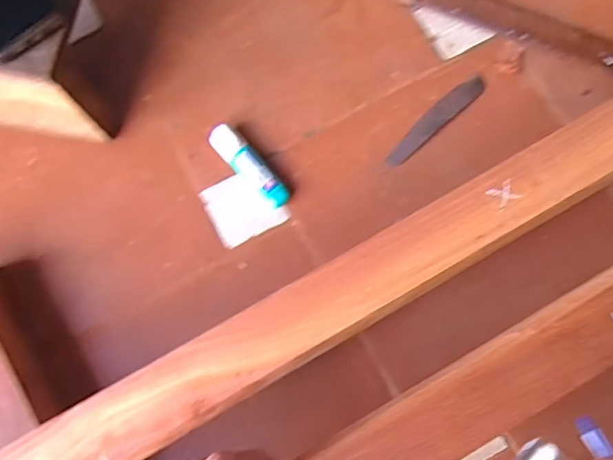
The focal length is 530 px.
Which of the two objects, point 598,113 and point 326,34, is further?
point 326,34

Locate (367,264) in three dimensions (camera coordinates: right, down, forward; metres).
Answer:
(0.052, 0.031, 0.435)

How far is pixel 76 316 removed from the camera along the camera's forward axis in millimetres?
547

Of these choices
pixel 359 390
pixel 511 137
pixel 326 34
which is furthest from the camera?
pixel 326 34

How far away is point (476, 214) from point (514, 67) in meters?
0.236

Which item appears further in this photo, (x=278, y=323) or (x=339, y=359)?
(x=339, y=359)

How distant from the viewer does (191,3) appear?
0.671 metres

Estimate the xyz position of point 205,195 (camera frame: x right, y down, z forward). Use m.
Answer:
(-0.101, -0.030, 0.583)

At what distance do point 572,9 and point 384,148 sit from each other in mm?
274

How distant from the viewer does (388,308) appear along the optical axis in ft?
1.424

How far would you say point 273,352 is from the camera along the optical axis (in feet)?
1.374

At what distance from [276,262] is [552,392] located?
292mm

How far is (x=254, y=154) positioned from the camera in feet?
1.901

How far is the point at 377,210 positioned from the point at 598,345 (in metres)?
0.250

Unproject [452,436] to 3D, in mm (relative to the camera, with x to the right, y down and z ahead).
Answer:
(113, 158, 379)

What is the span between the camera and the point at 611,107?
0.445m

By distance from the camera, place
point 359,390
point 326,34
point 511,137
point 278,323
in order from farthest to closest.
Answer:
point 326,34 > point 511,137 > point 359,390 > point 278,323

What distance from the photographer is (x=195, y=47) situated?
64.6 centimetres

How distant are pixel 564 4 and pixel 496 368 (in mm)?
451

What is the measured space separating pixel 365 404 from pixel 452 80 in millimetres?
357

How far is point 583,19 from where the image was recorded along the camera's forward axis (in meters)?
0.613

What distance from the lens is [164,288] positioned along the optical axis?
21.73 inches
